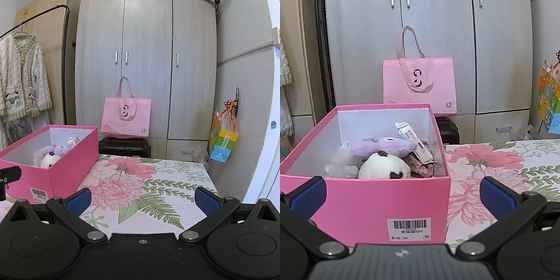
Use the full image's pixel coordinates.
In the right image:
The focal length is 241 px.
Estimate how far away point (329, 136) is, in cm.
46.0
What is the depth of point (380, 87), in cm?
114.6
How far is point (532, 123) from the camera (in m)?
1.221
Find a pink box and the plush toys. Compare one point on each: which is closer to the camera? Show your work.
Pink box: at (365, 207), depth ≈ 25.2 cm
Plush toys: at (383, 168), depth ≈ 34.8 cm
Compare the depths: 25.2 < 34.8
Closer: pink box
